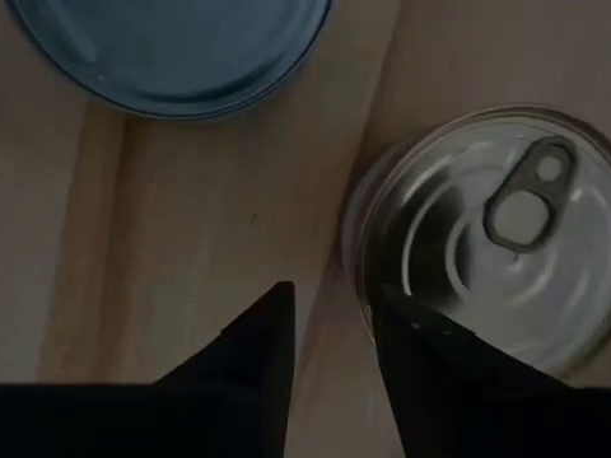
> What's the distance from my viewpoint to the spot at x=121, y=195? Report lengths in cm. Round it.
Approximately 14 centimetres.
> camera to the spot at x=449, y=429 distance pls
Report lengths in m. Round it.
Its depth is about 0.07 metres.
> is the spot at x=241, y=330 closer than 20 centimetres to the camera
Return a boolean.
True
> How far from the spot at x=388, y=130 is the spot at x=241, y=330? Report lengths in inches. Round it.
It's about 4 inches.
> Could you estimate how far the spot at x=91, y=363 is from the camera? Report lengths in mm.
Estimated at 147 millimetres.
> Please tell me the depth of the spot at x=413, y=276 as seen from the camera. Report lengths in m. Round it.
Roughly 0.12 metres.
